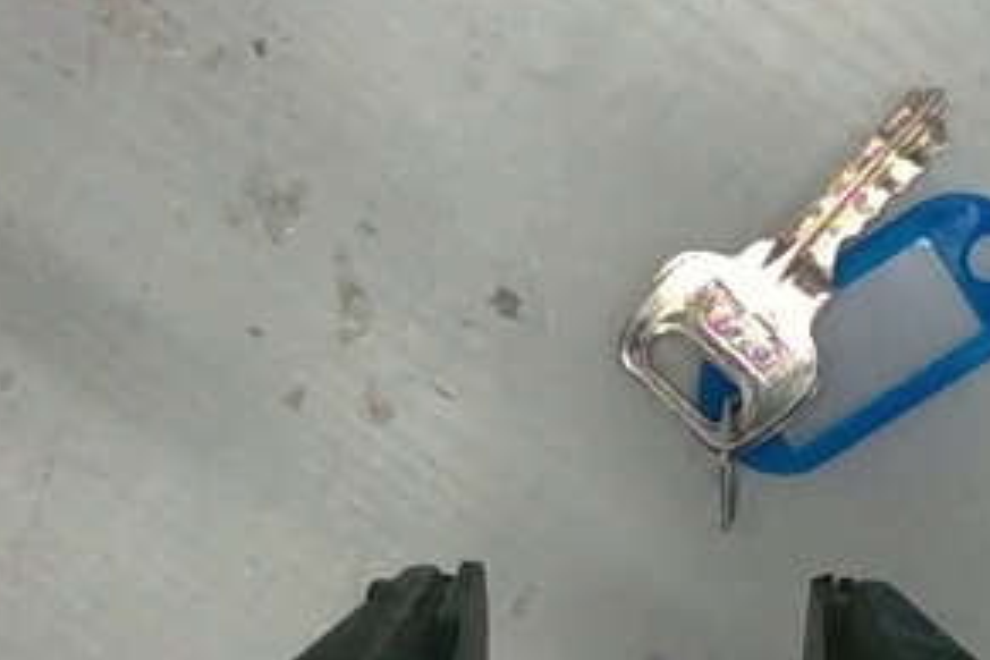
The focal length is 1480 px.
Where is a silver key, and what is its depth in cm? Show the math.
Location: (736, 301)
Edge pixels: (668, 404), (943, 116)
Apparent span = √((943 − 668)² + (404 − 116)²) = 398 px
Real span ≈ 5.1 cm
Distance = focal length × real span ÷ apparent span = 1480 × 5.1 ÷ 398 = 19.0 cm
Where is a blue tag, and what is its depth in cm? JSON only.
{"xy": [947, 222], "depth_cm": 19.1}
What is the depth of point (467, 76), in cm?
19.0
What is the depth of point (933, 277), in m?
0.193
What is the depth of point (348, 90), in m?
0.190
